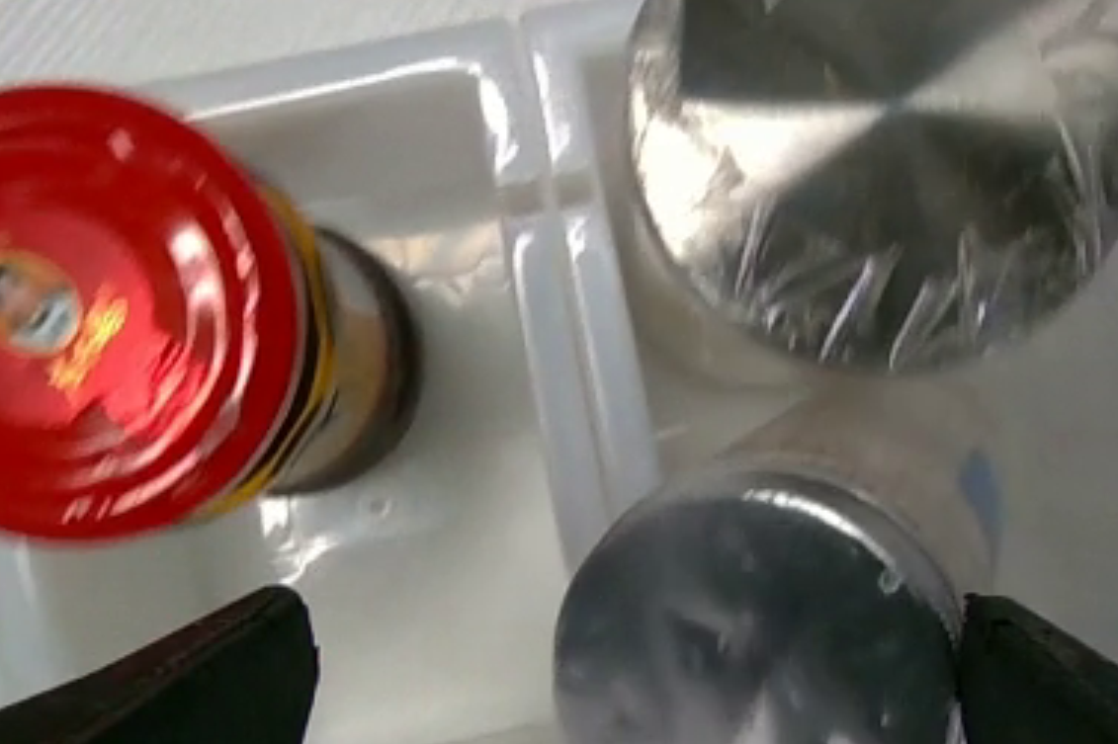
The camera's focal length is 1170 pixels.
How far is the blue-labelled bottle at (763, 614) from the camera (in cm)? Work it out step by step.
True span ≈ 4.8 cm
Edge pixels: (575, 572), (954, 657)
Apparent span = sqrt((954 - 575)^2 + (657 - 572)^2) = 388 px
Depth = focal length * true span / apparent span = 1170 * 4.8 / 388 = 14.5 cm
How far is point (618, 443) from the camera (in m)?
0.23
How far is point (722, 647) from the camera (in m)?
0.14
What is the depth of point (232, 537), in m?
0.30
